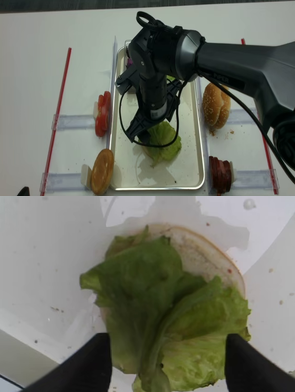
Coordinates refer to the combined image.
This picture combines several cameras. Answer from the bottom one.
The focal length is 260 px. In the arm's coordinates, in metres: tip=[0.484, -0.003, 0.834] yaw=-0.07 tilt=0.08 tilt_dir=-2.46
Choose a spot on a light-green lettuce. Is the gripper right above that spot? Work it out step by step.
Light-green lettuce: pixel (167, 323)
Going straight down, the gripper lands at: (170, 332)
Gap right in the picture ≈ 0.000 m
Gap up in the picture ≈ 0.007 m
Picture right, in the arm's axes = (cos(yaw), sin(yaw)) = (cos(-0.07), sin(-0.07)) = (0.998, -0.070)
Picture up, in the arm's axes = (-sin(yaw), cos(yaw)) = (0.070, 0.998)
Move = gap right × picture right + gap up × picture up = 0.000 × (0.998, -0.070) + 0.007 × (0.070, 0.998) = (0.000, 0.007) m
Target = tip + move = (0.484, -0.003) + (0.000, 0.007) = (0.484, 0.004) m
Distance to move = √(0.000² + 0.007²) = 0.007 m
Lined up (within 0.02 m)? 0.007 < 0.02, so yes
